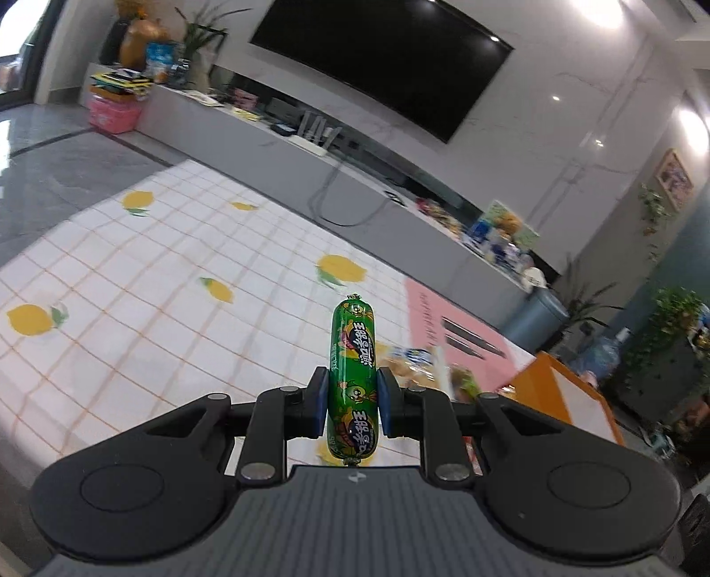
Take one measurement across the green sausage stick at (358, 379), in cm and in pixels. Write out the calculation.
Physical size ~ 1.8 cm
Edges: (329, 379), (376, 379)
Apparent size = 376 - 329 = 47 px
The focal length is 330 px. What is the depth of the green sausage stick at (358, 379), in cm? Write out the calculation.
Distance from the camera = focal length * physical size / apparent size = 330 * 1.8 / 47 = 12.6 cm
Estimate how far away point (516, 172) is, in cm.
161.4
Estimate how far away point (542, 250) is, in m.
1.846
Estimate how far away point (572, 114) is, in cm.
137.4
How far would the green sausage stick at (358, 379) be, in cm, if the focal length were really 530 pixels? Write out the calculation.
Distance from the camera = focal length * physical size / apparent size = 530 * 1.8 / 47 = 20.3 cm
